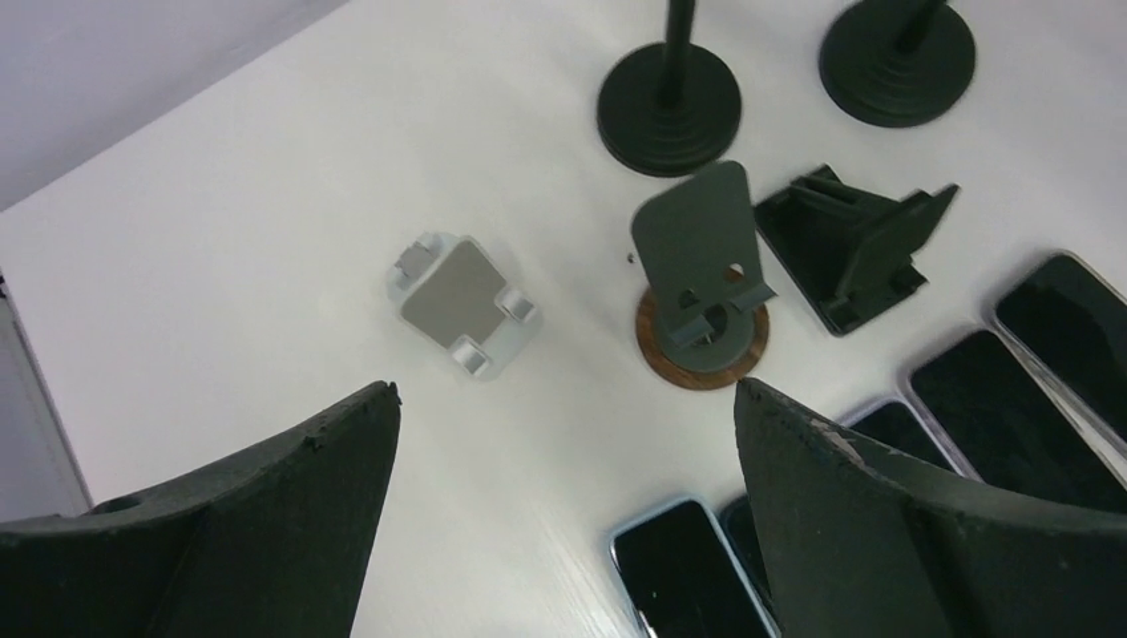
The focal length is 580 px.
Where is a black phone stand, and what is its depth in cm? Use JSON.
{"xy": [897, 45], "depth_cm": 42.4}
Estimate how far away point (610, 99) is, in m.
0.442
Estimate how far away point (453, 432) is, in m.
0.409
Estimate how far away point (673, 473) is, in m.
0.390
